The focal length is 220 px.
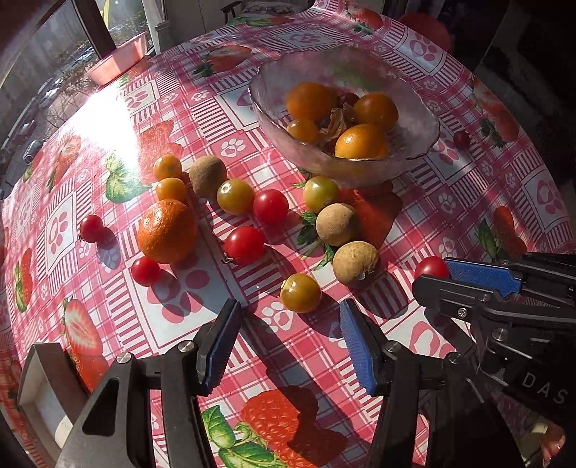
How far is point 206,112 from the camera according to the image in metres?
0.17

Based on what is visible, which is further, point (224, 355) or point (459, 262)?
point (459, 262)

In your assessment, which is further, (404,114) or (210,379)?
(404,114)

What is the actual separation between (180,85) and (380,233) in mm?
264

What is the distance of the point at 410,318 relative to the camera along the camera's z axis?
0.407 feet

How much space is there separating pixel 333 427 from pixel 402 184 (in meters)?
0.18

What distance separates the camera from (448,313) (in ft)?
0.28

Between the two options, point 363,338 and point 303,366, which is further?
point 303,366

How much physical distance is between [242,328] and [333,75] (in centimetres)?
20.4

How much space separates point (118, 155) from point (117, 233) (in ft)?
0.29

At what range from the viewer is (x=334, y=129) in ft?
0.43

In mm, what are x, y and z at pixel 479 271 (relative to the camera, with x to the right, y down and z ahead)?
(110, 15, 95)

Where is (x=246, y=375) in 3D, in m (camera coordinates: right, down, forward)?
(-0.026, 0.077, 0.115)

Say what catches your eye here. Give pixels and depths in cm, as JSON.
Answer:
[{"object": "yellow tomato", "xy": [301, 292], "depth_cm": 11.1}, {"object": "bowl", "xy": [424, 115], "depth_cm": 11.8}]

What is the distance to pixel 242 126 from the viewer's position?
0.16 m

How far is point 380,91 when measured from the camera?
0.468 feet

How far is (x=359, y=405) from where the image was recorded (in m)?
0.11

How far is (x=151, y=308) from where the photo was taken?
0.406 ft
